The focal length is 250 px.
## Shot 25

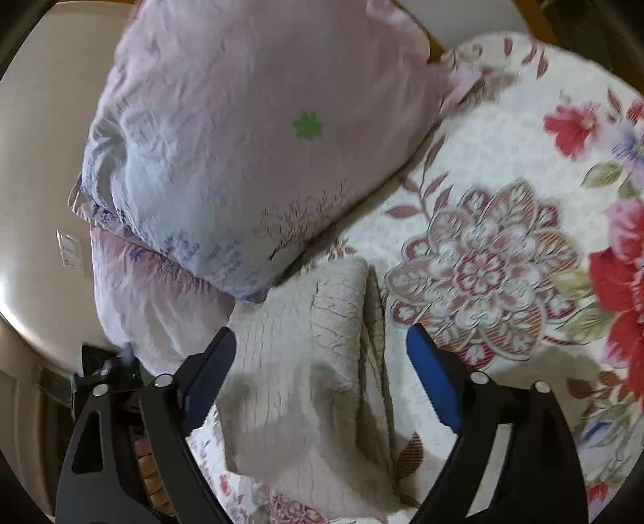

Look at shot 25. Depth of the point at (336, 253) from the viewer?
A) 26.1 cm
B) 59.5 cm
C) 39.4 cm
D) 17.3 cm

A)

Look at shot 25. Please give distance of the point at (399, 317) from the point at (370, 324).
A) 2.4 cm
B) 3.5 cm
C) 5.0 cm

A)

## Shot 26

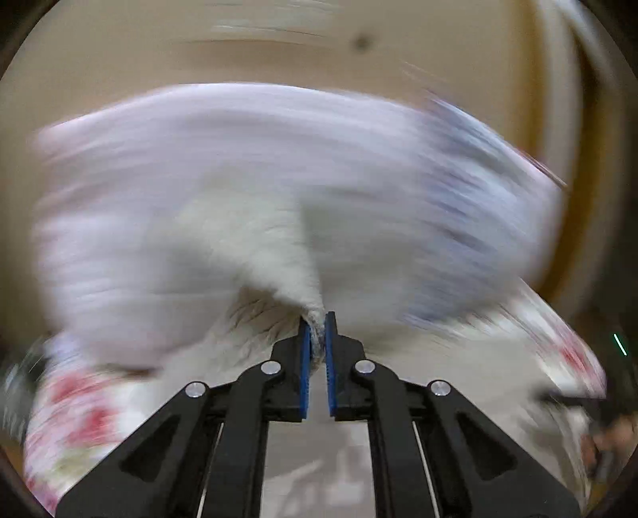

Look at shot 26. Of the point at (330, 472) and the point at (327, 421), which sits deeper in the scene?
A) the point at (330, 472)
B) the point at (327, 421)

B)

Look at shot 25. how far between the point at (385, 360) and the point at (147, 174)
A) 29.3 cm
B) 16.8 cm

A)

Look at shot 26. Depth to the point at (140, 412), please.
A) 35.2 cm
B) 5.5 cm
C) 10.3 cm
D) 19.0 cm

D)

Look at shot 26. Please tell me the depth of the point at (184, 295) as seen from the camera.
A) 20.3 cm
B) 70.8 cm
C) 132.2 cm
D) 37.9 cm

A)

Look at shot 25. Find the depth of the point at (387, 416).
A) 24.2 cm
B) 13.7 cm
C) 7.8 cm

B)

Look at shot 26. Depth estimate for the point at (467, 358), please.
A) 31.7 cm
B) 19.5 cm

A)

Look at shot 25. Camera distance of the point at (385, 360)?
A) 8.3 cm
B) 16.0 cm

B)

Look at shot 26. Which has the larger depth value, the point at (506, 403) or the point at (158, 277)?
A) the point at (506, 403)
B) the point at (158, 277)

A)

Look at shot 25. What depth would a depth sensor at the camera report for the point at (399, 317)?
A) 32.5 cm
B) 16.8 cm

B)

